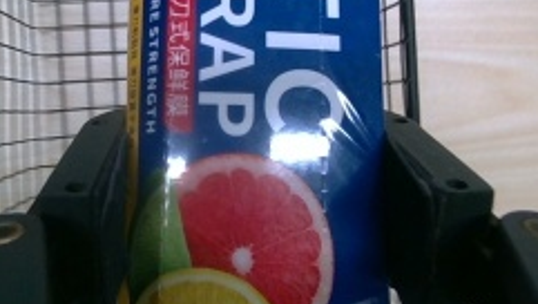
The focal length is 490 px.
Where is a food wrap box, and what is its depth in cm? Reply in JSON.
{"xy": [255, 293], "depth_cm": 8.1}
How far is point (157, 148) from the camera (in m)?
0.085
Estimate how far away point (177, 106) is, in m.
0.085
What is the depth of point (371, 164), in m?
0.086
